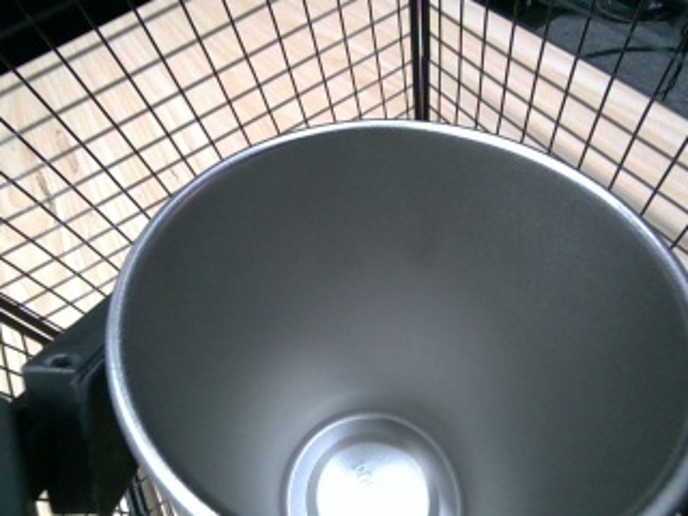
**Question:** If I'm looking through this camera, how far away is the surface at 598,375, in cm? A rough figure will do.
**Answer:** 8cm

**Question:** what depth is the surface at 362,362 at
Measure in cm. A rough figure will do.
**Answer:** 12cm

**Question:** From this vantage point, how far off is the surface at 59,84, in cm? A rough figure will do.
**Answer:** 38cm

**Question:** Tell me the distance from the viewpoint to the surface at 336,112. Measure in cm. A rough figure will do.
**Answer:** 31cm

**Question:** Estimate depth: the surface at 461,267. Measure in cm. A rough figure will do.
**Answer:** 10cm

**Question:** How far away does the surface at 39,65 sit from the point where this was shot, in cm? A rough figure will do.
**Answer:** 40cm

